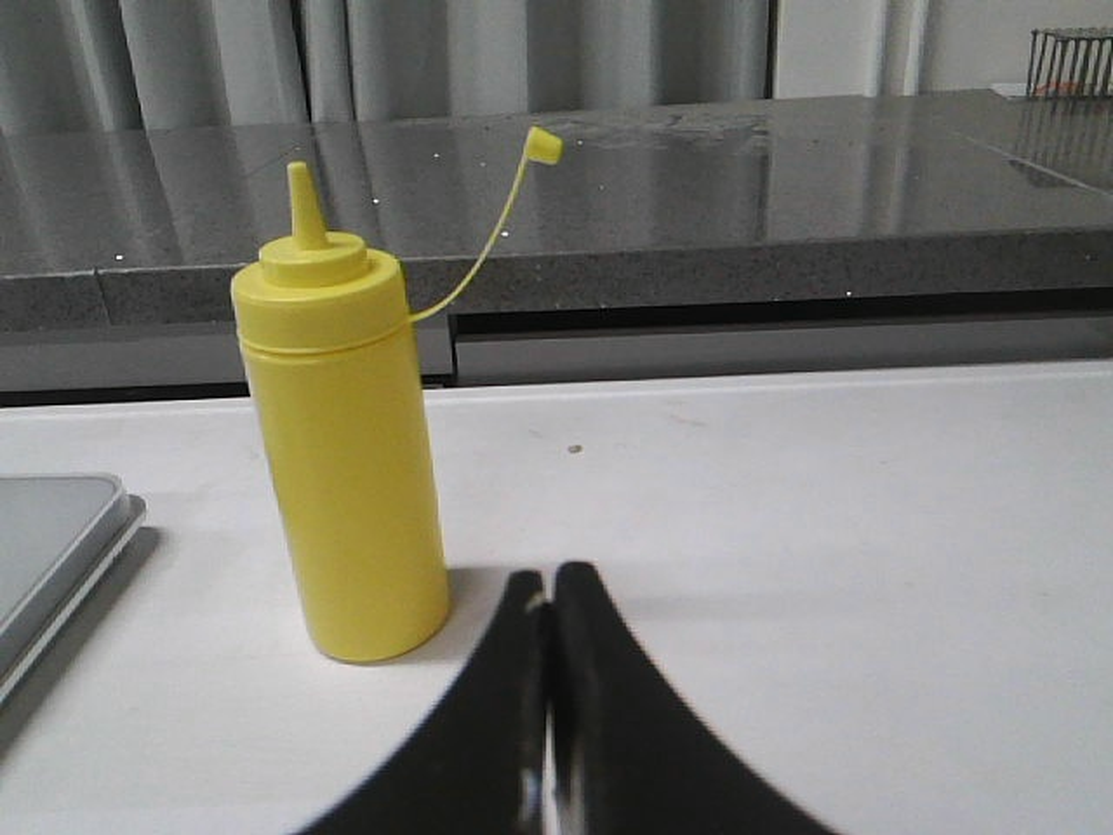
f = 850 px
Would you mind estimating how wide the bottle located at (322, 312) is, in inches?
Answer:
2 inches.
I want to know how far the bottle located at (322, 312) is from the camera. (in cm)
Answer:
29 centimeters.
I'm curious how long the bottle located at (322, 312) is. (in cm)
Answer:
20 centimeters.
